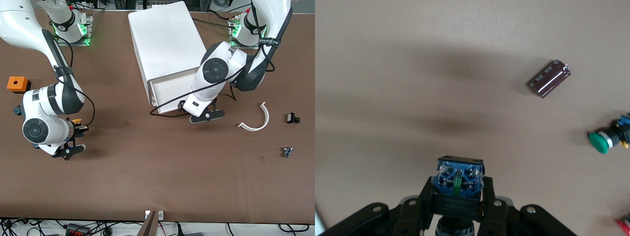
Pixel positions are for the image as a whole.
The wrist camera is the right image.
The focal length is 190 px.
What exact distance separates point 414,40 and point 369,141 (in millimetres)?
188

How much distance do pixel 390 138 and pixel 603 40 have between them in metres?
0.36

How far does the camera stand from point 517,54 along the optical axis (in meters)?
0.28

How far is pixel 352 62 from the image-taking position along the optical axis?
0.913 ft

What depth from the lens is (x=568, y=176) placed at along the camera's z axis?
359mm

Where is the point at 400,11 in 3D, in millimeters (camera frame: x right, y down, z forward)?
(-99, -145, 255)

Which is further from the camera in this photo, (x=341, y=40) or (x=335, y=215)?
(x=335, y=215)

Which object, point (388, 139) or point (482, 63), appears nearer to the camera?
point (482, 63)

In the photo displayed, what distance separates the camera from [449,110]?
0.31m

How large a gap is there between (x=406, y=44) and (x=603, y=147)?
1.117 ft

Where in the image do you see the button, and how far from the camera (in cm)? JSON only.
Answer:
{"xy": [459, 179], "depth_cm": 13.8}

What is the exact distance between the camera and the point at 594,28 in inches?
10.41

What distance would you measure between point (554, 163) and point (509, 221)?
27.4cm

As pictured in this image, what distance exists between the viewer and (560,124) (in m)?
0.32

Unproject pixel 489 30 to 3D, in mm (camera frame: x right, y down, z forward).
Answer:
(22, -124, 264)

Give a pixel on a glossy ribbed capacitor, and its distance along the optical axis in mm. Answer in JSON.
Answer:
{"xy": [549, 79], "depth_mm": 266}

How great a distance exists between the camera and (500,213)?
10.7 centimetres

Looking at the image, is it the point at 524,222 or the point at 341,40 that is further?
the point at 341,40

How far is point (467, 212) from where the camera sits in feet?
0.44
